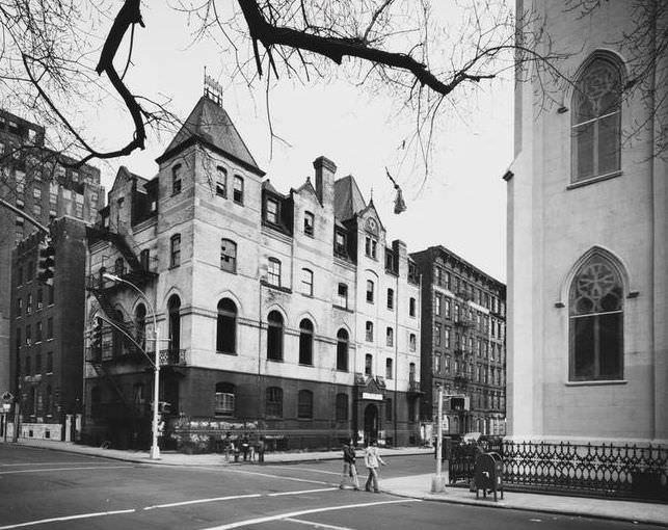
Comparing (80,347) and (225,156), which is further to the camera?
(80,347)

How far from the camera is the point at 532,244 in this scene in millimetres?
21719

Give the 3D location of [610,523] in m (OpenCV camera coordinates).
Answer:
(6.24, 5.83, 14.27)

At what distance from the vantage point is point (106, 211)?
151 feet

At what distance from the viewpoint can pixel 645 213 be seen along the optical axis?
19.1 m

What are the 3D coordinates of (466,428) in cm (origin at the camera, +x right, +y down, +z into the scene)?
(1488, 1831, 7069)

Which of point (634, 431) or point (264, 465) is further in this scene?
point (264, 465)

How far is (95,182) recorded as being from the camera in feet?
41.8

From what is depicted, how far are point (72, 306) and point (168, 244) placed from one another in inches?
614

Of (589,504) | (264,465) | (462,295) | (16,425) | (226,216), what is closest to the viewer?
(589,504)

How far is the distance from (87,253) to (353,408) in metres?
23.1

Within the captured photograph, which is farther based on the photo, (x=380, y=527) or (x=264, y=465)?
(x=264, y=465)

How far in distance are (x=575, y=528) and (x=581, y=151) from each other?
12.5 metres

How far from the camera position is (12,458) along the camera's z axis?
2869cm

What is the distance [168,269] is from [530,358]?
24059mm

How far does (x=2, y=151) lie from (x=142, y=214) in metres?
33.8

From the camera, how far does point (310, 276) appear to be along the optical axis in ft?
149

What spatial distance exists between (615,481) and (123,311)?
32335mm

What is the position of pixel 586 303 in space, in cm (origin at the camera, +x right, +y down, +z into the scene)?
(807, 125, 2019)

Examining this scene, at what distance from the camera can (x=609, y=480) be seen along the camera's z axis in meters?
17.8

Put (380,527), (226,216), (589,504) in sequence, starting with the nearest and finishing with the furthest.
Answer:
(380,527)
(589,504)
(226,216)

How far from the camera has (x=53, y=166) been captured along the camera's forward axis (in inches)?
332

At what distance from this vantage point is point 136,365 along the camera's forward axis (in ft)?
129
